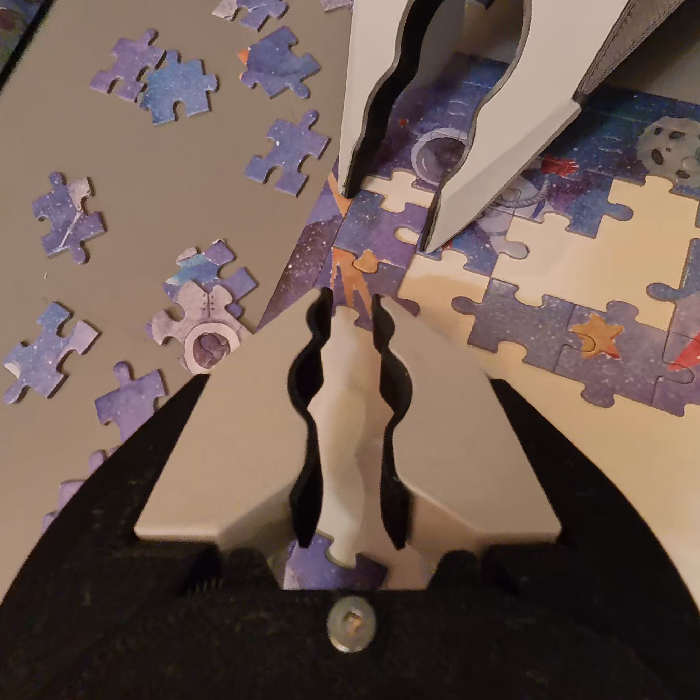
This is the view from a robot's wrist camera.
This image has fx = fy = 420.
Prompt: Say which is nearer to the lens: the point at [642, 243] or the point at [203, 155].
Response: the point at [642, 243]

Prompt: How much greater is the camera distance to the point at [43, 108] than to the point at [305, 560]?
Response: about 61 mm

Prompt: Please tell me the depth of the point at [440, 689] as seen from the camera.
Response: about 46 mm

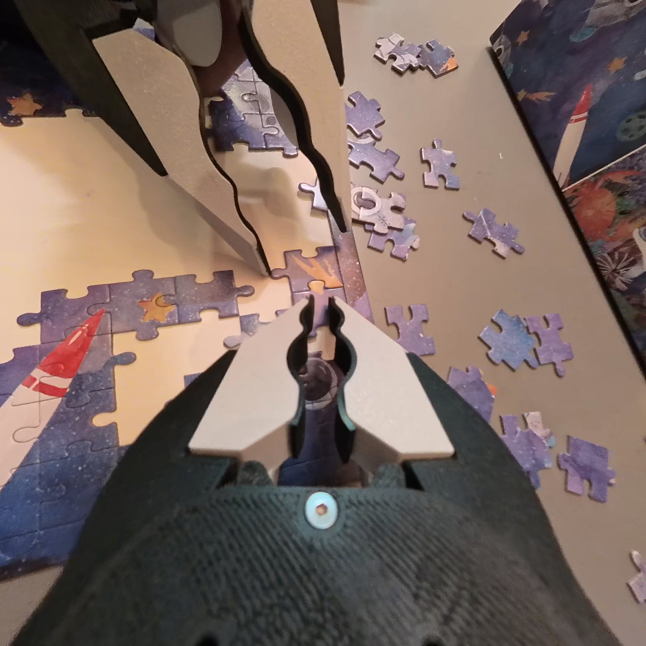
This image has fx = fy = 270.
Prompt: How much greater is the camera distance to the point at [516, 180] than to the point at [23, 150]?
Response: about 56 mm

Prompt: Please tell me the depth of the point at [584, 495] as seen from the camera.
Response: about 162 mm

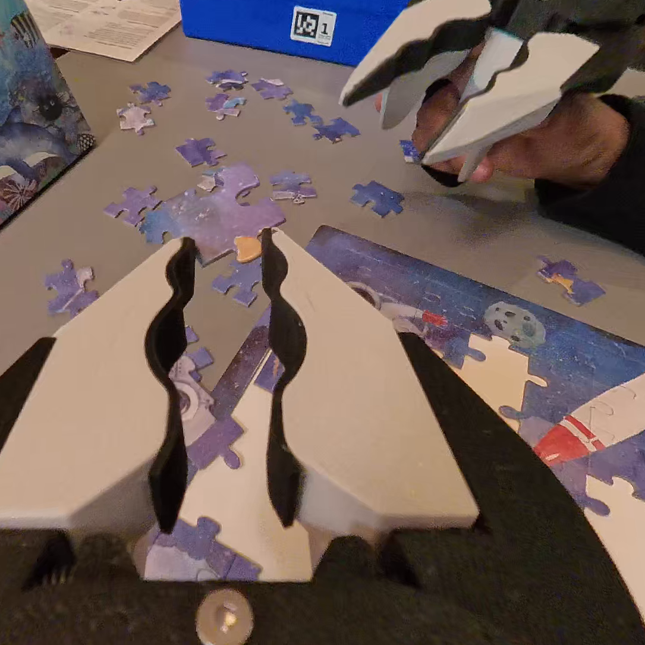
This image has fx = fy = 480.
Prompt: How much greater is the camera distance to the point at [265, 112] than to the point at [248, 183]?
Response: about 63 mm

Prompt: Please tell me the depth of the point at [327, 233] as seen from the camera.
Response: about 322 mm

